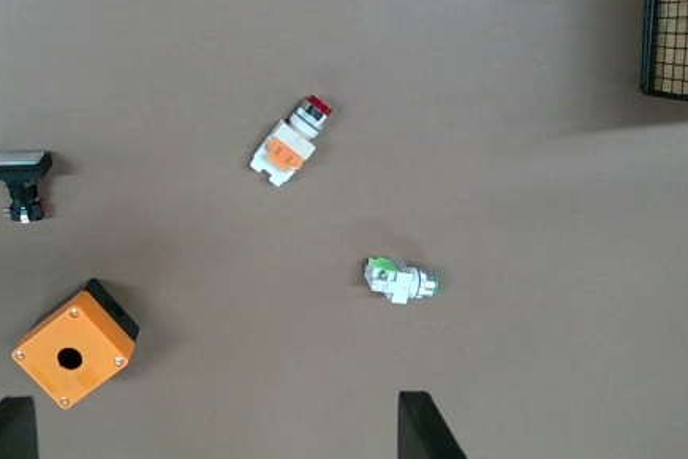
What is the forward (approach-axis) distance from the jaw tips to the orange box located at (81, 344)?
35.2 centimeters

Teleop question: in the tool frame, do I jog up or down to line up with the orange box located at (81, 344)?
down

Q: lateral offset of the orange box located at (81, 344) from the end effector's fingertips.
14.3 centimeters to the left

